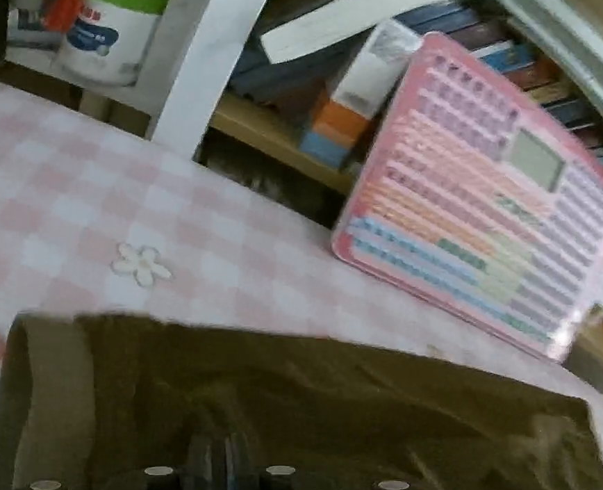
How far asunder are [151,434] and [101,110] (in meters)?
0.367

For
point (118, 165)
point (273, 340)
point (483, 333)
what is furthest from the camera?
point (483, 333)

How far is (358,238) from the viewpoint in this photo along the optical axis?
433 mm

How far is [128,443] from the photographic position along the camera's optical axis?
0.620 ft

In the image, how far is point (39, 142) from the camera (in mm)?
353

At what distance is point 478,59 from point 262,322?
336 mm

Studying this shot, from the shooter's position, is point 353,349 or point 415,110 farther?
point 415,110

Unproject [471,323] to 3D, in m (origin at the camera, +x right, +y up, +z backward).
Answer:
(0.166, -0.071, -0.482)

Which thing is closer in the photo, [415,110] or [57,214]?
[57,214]

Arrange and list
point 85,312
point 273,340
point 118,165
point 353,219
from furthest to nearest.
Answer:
point 353,219
point 118,165
point 273,340
point 85,312

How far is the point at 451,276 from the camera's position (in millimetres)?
464

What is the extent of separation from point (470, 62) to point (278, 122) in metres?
0.192

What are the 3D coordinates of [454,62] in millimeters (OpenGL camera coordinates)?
(137, 161, -425)

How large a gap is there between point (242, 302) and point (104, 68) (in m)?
0.283

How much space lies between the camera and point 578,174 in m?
0.484

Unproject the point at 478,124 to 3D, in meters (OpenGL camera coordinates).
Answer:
(0.160, 0.110, -0.442)

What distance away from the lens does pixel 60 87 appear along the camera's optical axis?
45.9 centimetres

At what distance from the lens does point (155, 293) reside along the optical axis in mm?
294

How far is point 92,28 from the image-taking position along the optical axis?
1.400 feet

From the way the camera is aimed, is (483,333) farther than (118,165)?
Yes

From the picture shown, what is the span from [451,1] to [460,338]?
317 mm

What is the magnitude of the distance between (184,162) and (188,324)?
199 millimetres

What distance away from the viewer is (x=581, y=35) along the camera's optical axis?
0.483 metres
